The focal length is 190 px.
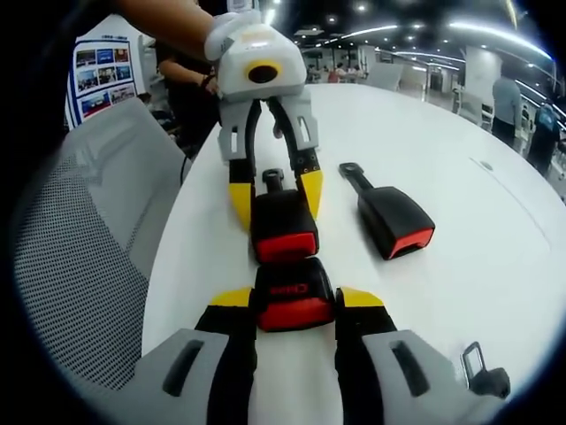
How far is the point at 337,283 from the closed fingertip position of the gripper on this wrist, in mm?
35

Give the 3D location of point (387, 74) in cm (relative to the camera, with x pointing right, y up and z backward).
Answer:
(80.1, 109.2, -106.6)

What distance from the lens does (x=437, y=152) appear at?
29.3 cm

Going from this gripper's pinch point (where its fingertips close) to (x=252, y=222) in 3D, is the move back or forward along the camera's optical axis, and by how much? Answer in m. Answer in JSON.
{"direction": "forward", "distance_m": 0.034}

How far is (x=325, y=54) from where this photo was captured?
4.25 m

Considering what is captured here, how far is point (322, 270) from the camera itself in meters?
0.12

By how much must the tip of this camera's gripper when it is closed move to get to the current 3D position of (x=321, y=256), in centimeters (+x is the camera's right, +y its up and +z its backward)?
(2.4, 2.2, -3.0)

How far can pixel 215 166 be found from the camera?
31.5 centimetres

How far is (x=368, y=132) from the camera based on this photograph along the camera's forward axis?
37.4 centimetres

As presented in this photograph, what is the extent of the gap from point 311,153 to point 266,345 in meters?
0.17

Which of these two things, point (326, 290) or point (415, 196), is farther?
point (415, 196)

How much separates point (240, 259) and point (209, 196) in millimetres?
126

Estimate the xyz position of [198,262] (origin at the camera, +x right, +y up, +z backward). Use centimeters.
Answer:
(-8.7, -5.1, -16.2)

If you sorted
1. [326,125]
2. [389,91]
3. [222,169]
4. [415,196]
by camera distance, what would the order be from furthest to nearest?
[389,91] > [326,125] > [222,169] > [415,196]

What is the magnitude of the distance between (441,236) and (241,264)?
0.667 ft

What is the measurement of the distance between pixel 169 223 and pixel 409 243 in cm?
27.0

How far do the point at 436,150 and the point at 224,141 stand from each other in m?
0.41

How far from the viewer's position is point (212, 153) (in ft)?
1.22

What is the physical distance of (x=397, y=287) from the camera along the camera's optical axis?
12.2cm

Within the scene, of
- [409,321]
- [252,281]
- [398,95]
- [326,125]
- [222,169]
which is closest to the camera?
[409,321]

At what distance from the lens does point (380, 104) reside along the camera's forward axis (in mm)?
634

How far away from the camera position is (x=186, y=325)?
0.11 metres

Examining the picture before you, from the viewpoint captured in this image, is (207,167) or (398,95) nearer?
(207,167)

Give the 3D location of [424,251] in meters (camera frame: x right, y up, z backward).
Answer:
(0.129, -0.039, -0.140)

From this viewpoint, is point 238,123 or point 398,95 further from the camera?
point 398,95

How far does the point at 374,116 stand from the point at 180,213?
0.56m

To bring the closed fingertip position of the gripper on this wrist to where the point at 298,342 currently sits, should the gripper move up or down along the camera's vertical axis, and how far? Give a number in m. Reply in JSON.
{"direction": "down", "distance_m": 0.027}
